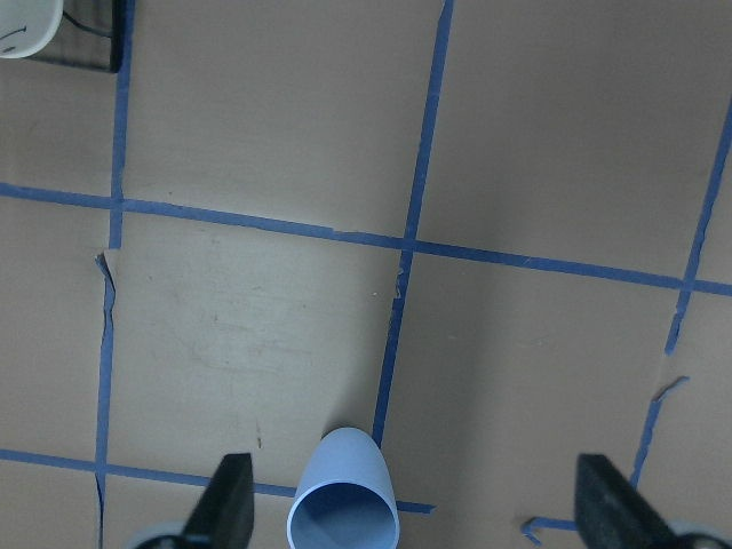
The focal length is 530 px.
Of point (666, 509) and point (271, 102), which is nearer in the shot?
point (271, 102)

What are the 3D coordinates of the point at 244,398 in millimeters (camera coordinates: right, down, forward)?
(-110, 107, 467)

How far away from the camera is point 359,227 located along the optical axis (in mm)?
439

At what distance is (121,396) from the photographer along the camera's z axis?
1.525 feet

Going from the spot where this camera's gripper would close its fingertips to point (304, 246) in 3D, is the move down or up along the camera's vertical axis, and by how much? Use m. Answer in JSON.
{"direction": "up", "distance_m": 0.083}

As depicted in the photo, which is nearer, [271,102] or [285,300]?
[271,102]

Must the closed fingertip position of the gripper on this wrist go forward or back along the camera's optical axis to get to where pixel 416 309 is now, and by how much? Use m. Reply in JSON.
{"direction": "forward", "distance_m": 0.293}

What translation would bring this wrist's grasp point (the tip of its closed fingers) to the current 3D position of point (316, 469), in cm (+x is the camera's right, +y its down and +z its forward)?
(-5.2, 8.8, 23.9)

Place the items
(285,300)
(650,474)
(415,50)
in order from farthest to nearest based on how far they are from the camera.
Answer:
(650,474), (285,300), (415,50)

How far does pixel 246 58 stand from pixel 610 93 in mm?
288

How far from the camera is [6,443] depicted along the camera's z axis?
0.472 metres

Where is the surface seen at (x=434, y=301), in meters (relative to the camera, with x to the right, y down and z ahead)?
(0.055, 0.021, 0.452)

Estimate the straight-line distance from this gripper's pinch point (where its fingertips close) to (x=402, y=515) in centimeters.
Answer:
36.9

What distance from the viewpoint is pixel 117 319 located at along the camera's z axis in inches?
17.78

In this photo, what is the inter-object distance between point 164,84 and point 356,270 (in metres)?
0.211

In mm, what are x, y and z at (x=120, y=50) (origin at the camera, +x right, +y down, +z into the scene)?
(-192, -175, 409)

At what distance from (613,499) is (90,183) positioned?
436 millimetres

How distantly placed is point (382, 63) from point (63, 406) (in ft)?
1.312

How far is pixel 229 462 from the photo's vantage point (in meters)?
0.140

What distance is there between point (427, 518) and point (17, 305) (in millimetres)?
407

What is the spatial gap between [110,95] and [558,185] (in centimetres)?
36.6

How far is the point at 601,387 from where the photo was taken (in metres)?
0.468

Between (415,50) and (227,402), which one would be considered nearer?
(415,50)

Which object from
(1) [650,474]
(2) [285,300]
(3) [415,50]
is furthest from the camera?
(1) [650,474]

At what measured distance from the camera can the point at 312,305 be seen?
0.452m

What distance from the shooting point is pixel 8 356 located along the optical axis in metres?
0.457

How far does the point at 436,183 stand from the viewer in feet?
1.421
